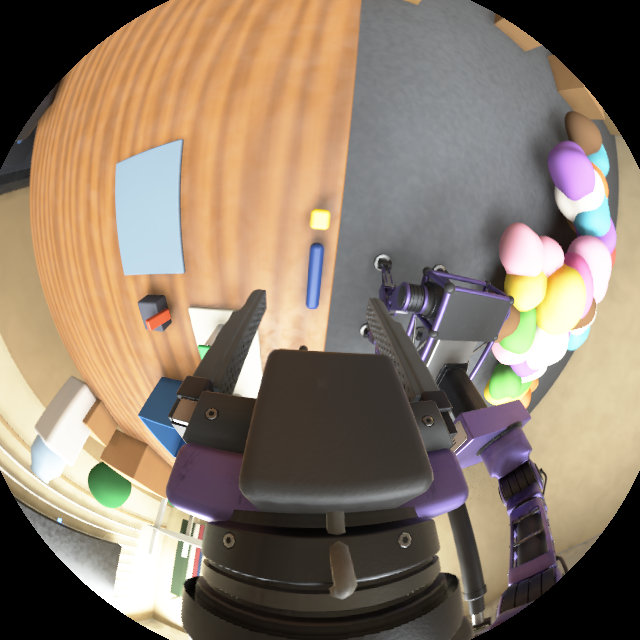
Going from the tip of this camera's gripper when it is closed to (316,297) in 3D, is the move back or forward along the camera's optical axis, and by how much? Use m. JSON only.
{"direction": "forward", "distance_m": 0.137}

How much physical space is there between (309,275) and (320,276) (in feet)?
0.050

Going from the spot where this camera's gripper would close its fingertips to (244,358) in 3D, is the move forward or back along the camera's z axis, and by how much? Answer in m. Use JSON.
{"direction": "back", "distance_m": 0.058}

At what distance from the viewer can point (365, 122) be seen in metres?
0.677

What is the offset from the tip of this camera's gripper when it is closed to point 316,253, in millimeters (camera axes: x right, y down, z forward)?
(-2, -74, 104)

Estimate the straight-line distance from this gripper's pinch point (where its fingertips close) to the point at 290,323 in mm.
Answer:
185

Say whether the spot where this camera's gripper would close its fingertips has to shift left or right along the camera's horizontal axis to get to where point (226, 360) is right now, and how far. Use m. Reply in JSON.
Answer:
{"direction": "left", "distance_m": 0.040}

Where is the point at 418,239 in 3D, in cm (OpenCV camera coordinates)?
(51.4, -42.0, 97.7)

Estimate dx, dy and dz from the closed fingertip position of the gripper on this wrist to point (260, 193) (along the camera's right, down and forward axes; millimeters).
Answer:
(-78, -156, 76)

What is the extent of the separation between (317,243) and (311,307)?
0.308 feet

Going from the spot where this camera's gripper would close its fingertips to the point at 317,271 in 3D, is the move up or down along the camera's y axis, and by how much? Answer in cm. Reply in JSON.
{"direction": "up", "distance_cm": 5.2}

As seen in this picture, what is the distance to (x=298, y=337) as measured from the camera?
0.361 meters

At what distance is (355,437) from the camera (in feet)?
0.103

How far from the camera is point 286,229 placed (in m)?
0.271

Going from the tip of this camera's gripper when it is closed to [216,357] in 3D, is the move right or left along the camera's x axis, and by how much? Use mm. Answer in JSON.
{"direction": "left", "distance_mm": 45}

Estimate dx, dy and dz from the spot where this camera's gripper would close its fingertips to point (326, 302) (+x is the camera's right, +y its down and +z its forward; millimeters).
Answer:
(12, -13, 161)

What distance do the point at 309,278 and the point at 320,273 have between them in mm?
17

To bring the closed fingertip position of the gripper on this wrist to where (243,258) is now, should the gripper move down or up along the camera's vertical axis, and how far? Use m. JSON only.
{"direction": "up", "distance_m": 0.076}

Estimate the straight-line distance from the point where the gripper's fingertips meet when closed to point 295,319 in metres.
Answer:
0.179

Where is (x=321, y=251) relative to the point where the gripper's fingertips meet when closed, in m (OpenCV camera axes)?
(0.004, -0.077, 0.104)
